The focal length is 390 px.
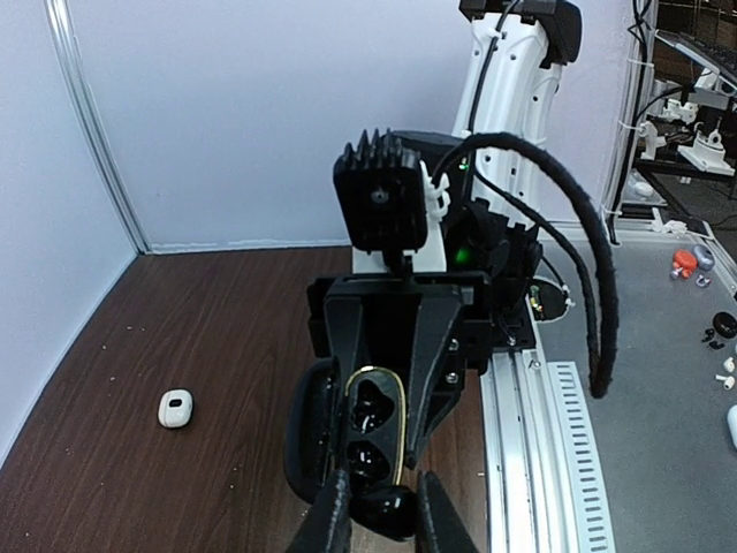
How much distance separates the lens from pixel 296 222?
0.748 meters

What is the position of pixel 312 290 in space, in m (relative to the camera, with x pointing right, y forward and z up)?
(-0.037, 0.215, -0.001)

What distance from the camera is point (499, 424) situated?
40.8cm

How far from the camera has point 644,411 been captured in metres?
0.382

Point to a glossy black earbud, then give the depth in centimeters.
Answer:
(394, 507), 8.3 centimeters

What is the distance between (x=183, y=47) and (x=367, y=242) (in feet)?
2.059

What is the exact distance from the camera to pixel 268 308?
0.592 metres

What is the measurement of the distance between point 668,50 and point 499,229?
0.493 m

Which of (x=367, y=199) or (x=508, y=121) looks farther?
(x=508, y=121)

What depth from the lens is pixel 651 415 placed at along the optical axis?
1.234ft

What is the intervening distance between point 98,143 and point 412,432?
859 mm

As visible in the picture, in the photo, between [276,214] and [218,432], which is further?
[276,214]

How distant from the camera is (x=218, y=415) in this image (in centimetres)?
44.7

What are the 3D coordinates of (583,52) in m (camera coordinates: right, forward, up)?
(0.324, 0.476, 0.372)

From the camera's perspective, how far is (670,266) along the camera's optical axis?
56.8cm

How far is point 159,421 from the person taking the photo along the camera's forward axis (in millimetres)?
441

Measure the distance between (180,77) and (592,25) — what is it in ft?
2.291

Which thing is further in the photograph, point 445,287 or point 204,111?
point 204,111
